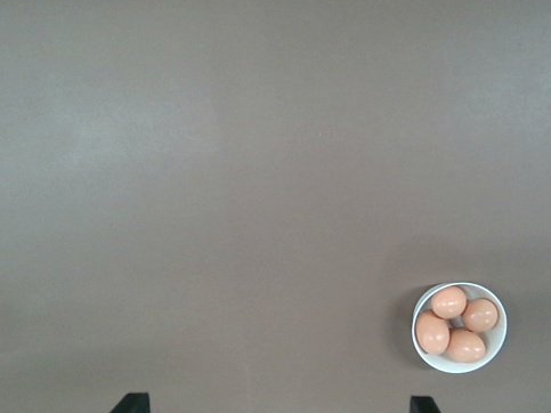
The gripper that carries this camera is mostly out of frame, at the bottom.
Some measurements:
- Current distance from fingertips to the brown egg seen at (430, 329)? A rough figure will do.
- Around 415 mm, I'd say.
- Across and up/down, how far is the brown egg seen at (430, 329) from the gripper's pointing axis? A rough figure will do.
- You'd move 160 mm to the right and 89 mm down.
